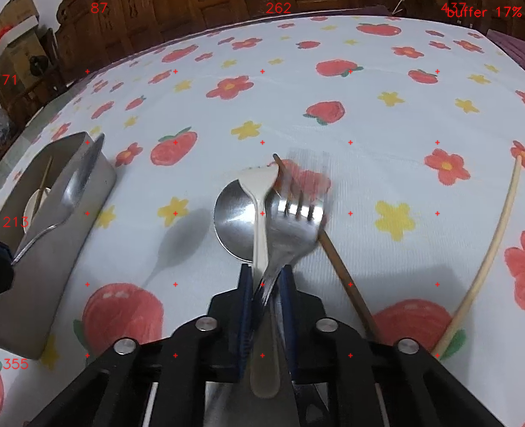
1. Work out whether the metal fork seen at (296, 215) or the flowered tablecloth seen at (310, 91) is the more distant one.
flowered tablecloth
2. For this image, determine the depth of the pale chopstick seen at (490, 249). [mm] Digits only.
110
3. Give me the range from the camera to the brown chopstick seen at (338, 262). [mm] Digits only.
133
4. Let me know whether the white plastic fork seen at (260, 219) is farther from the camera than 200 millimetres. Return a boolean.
False
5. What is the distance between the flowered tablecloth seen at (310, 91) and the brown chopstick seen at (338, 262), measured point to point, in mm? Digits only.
180
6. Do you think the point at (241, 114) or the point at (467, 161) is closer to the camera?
point at (467, 161)
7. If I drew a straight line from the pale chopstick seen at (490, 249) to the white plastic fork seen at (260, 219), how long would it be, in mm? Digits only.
139
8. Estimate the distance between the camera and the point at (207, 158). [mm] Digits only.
210
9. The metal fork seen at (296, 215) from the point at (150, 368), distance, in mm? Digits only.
105
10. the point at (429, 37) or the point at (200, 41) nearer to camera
point at (429, 37)
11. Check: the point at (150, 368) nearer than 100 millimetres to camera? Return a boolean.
True
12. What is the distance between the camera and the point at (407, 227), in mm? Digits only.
135
